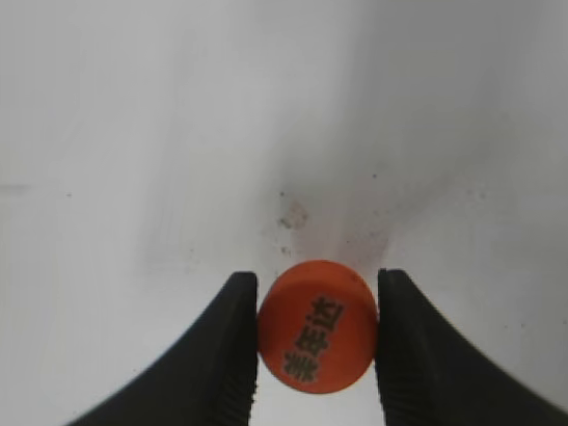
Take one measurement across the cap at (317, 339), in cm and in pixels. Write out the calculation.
Real span: about 2.9 cm
Edges: (317, 260), (317, 394)
Span in the image = 394 - 260 = 134 px
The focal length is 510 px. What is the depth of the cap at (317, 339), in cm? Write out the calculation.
Depth = focal length * real span / span in the image = 510 * 2.9 / 134 = 11.0 cm
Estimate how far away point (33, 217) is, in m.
0.156
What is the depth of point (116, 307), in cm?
15.7
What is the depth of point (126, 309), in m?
0.157
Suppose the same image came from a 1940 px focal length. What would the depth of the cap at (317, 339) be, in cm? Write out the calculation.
Depth = focal length * real span / span in the image = 1940 * 2.9 / 134 = 42.0 cm
